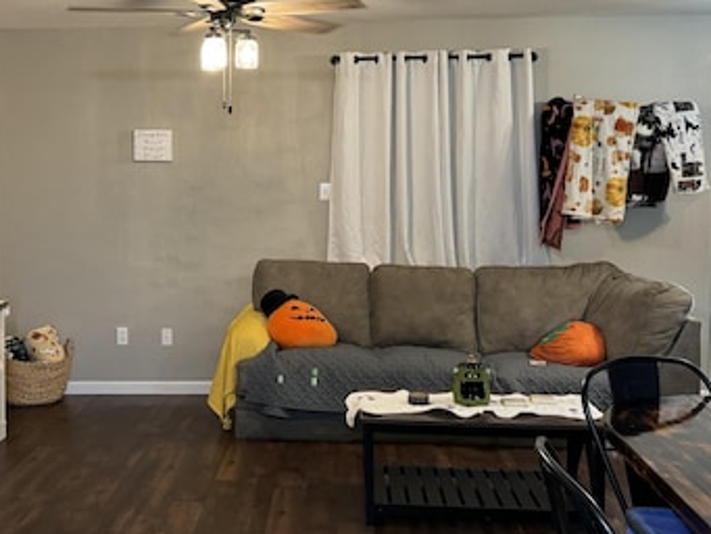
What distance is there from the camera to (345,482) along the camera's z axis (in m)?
4.20

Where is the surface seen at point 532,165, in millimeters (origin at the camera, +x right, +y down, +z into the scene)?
(1069, -622, 5494)

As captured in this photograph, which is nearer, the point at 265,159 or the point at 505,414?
the point at 505,414

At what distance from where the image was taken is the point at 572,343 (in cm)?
483

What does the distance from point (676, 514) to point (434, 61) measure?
3.96 m

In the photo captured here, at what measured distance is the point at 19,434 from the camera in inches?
189

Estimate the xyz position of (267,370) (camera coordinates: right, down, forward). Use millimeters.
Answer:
(-470, 546, 4720)

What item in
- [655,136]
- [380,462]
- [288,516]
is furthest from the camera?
[655,136]

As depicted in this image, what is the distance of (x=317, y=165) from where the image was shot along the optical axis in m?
5.60

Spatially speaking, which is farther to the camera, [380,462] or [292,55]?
[292,55]

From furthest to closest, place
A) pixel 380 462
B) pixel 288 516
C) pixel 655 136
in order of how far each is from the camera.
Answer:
pixel 655 136 > pixel 380 462 > pixel 288 516

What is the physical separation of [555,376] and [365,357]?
0.97 m

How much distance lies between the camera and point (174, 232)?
18.5 feet

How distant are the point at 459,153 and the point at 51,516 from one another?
3.15 m

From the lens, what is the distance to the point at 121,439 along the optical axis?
4.77 meters

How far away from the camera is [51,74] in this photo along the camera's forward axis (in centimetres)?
551

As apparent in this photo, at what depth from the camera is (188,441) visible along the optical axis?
476 cm

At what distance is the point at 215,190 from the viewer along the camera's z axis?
18.4 feet

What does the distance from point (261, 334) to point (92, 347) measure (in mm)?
1461

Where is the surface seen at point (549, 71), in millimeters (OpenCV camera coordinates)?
(1185, -1205, 5527)

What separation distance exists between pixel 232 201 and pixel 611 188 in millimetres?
2303

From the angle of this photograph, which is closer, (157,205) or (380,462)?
(380,462)

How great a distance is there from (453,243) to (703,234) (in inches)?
59.1
